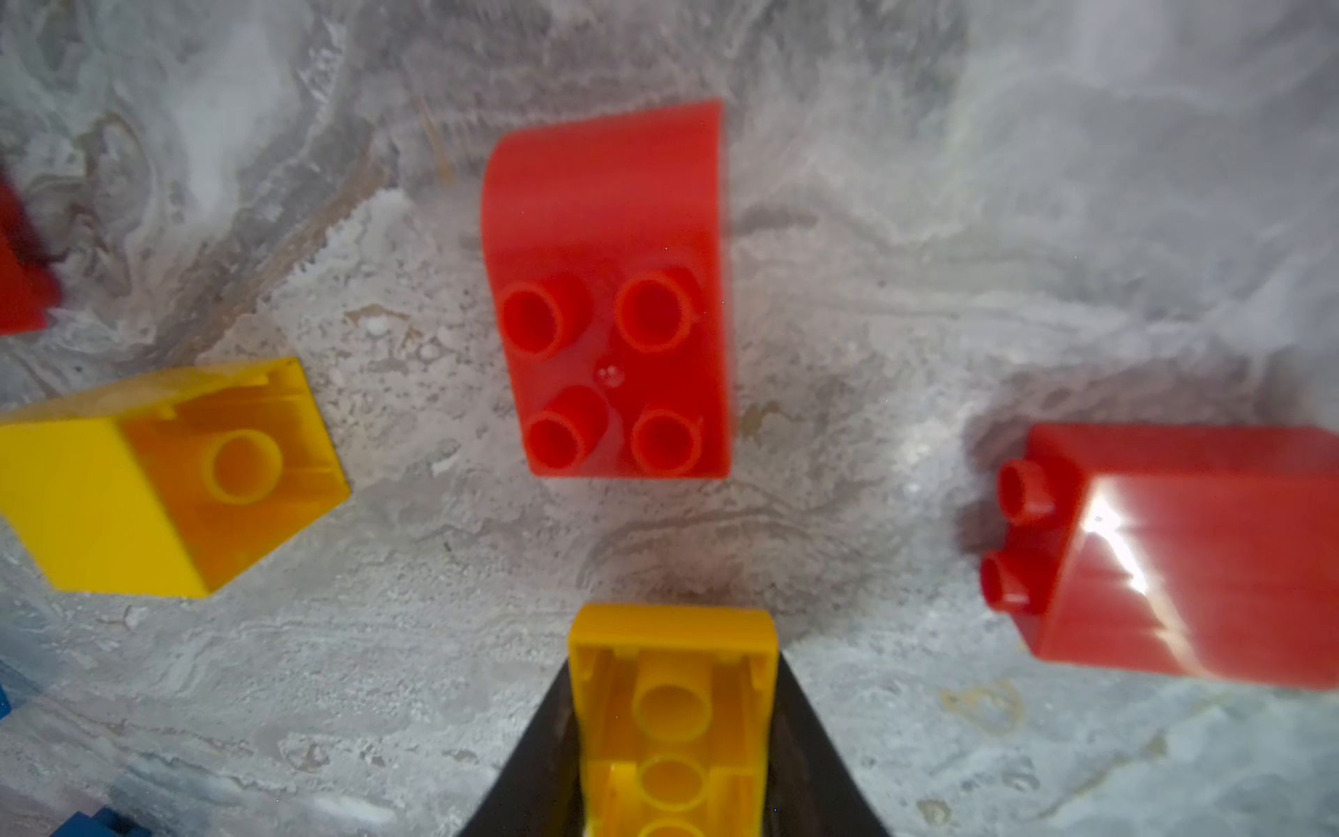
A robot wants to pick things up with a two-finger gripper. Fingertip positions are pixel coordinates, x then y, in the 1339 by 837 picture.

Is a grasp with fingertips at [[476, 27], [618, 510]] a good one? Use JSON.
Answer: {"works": true}

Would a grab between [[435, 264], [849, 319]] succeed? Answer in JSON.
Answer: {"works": true}

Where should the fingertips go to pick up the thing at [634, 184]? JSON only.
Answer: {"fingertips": [[477, 307], [812, 276]]}

